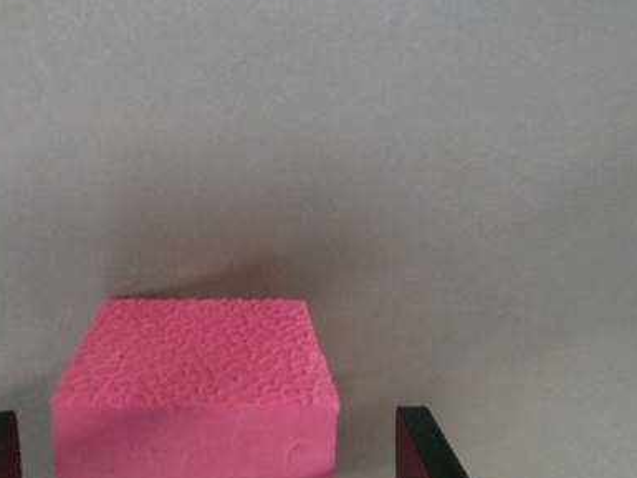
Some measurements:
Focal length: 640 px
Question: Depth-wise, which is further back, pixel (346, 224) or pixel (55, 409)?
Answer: pixel (346, 224)

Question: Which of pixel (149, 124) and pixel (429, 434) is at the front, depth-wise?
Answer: pixel (429, 434)

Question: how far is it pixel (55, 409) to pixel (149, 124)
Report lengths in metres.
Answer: 0.080 m

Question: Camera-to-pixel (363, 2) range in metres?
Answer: 0.169 m

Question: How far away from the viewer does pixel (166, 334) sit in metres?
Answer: 0.161 m

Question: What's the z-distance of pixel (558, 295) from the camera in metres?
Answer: 0.199 m

